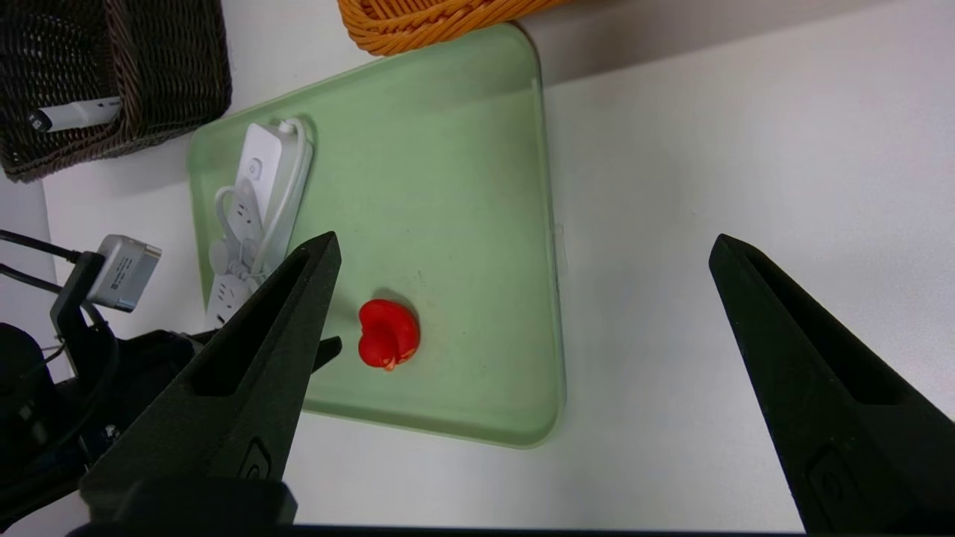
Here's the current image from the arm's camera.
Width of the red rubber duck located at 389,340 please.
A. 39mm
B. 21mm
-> A.
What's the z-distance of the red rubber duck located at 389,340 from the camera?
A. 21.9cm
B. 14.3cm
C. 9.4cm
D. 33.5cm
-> D.
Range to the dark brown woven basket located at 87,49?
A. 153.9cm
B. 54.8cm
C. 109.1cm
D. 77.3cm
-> B.
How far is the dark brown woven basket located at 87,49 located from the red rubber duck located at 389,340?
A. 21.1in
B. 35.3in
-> A.
